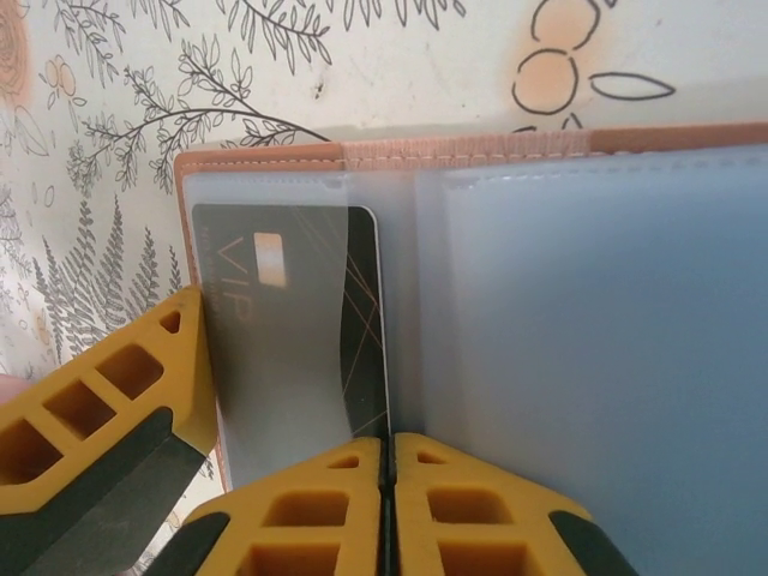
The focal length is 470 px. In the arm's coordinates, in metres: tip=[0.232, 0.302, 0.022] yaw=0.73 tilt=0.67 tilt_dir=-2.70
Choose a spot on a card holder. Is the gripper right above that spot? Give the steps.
Card holder: at (576, 312)
Spot straight below the gripper: (402, 447)
Error right in the image: about 0.031 m
Error up in the image: about 0.036 m
Image right, in the arm's axes = (cos(yaw), sin(yaw)) = (cos(0.73), sin(0.73)) = (0.745, 0.667)
Image up, in the arm's axes = (-sin(yaw), cos(yaw)) = (-0.667, 0.745)
Move = error right * image right + error up * image up = 0.031 * (0.745, 0.667) + 0.036 * (-0.667, 0.745) = (-0.001, 0.047) m
New position = tip + move = (0.232, 0.302) + (-0.001, 0.047) = (0.231, 0.349) m
Distance to move = sqrt((-0.001)^2 + 0.047^2) = 0.047 m
Lined up (within 0.02 m)? 0.047 >= 0.02, so no
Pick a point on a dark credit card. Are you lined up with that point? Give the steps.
Dark credit card: at (360, 324)
Spot straight below the gripper: (402, 447)
Error right in the image: about -0.009 m
Error up in the image: about 0.026 m
Image right, in the arm's axes = (cos(yaw), sin(yaw)) = (cos(0.73), sin(0.73)) = (0.745, 0.667)
Image up, in the arm's axes = (-sin(yaw), cos(yaw)) = (-0.667, 0.745)
Move = error right * image right + error up * image up = -0.009 * (0.745, 0.667) + 0.026 * (-0.667, 0.745) = (-0.024, 0.013) m
New position = tip + move = (0.232, 0.302) + (-0.024, 0.013) = (0.208, 0.315) m
Distance to move = sqrt((-0.024)^2 + 0.013^2) = 0.027 m
Lined up (within 0.02 m)? 0.027 >= 0.02, so no
